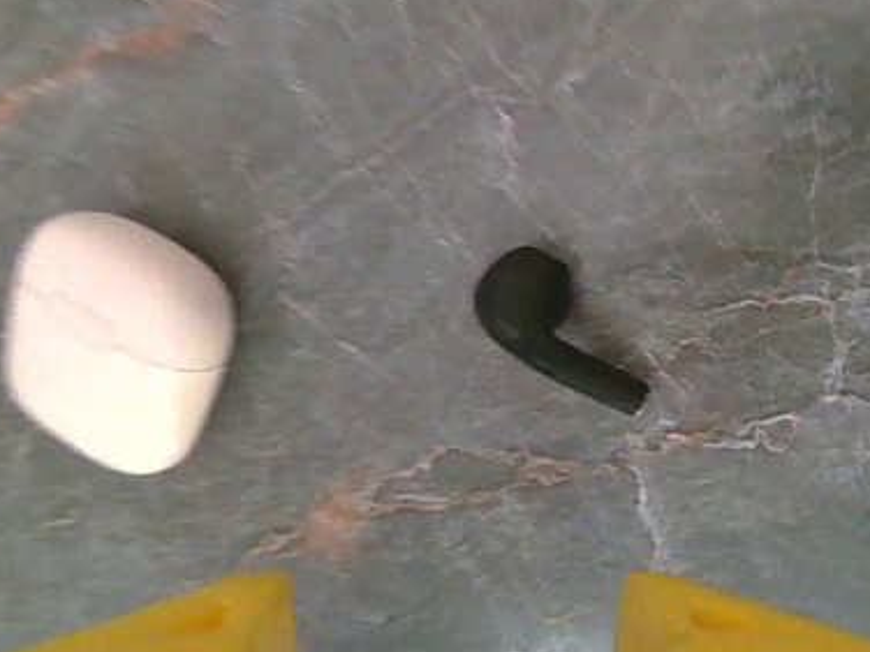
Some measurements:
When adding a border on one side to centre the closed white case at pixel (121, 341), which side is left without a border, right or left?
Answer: Right.
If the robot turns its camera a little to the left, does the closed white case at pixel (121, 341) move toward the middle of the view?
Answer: Yes.
